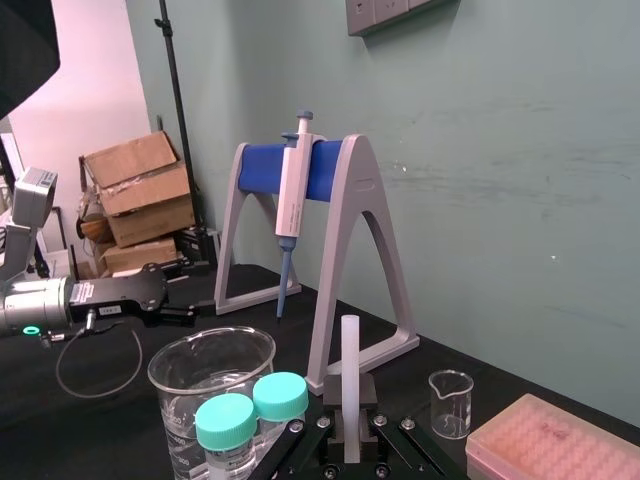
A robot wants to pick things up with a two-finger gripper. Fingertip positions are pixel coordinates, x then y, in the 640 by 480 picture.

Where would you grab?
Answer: [[416, 405], [484, 414]]

